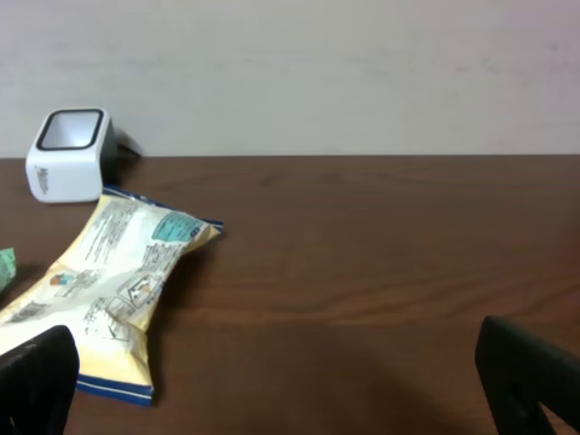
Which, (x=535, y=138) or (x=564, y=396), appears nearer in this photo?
(x=564, y=396)

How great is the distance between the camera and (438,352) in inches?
11.77

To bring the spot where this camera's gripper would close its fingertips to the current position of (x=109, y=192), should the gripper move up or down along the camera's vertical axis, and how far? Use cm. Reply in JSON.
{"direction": "up", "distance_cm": 6.5}

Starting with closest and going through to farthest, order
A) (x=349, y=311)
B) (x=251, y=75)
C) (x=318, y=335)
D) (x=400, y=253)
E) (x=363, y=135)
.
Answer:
(x=318, y=335) < (x=349, y=311) < (x=400, y=253) < (x=251, y=75) < (x=363, y=135)

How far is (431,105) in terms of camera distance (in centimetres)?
58.5

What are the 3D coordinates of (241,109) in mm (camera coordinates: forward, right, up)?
(571, -72, 158)

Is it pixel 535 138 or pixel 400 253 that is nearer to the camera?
pixel 400 253

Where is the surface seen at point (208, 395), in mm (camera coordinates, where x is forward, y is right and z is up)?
(263, -55, -121)

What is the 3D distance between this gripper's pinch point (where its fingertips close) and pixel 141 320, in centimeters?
20.1

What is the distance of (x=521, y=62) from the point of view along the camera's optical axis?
56.1 centimetres

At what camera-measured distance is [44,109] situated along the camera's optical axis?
552 millimetres

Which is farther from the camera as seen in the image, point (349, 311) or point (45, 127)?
point (45, 127)

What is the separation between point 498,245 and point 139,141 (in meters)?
0.500

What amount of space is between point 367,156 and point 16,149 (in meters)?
0.546

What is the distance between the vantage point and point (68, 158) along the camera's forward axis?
0.446 metres

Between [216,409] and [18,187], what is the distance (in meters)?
0.442

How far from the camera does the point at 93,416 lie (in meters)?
0.247

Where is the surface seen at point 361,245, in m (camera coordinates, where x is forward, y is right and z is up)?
(0.412, 0.074, -0.029)

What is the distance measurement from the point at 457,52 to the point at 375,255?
338 mm

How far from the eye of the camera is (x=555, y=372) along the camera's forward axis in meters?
0.072

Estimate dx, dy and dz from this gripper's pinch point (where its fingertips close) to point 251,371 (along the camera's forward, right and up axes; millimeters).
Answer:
(185, -22, -76)

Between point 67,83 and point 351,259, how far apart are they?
1.521 ft

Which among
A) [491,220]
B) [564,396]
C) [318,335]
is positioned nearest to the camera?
[564,396]

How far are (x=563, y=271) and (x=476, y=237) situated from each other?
0.081 m

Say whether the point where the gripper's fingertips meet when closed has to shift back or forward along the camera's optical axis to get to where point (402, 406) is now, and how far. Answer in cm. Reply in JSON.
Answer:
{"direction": "forward", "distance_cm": 16.6}

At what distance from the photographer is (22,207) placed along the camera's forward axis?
46.7 cm

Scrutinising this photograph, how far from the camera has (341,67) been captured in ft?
1.798
